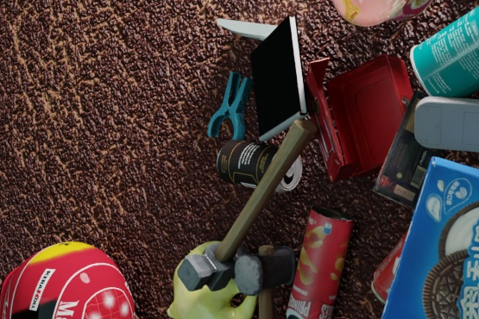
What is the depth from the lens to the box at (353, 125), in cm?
114.0
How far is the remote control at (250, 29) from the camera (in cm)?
128.9
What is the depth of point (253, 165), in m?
1.220
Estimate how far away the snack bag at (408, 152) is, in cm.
107.6
